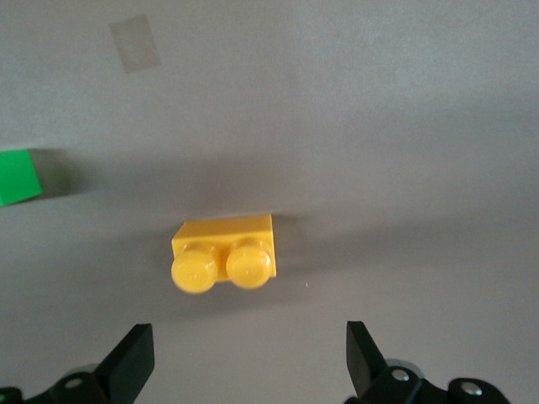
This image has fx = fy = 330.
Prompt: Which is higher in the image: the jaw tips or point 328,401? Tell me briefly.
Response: In the image, the jaw tips appear higher than point 328,401.

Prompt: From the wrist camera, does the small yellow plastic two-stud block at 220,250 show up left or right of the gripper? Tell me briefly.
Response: Left!

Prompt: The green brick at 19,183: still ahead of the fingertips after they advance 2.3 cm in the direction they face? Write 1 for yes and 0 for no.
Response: 1

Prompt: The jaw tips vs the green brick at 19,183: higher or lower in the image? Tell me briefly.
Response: In the image, the jaw tips appear lower than the green brick at 19,183.

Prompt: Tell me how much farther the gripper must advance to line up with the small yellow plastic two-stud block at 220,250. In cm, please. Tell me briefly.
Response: 4.0 cm or so.

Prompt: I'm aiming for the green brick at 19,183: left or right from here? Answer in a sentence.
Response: It's left for the green brick at 19,183.

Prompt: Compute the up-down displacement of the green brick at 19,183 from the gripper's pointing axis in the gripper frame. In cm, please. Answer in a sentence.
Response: Move 7.3 cm up.

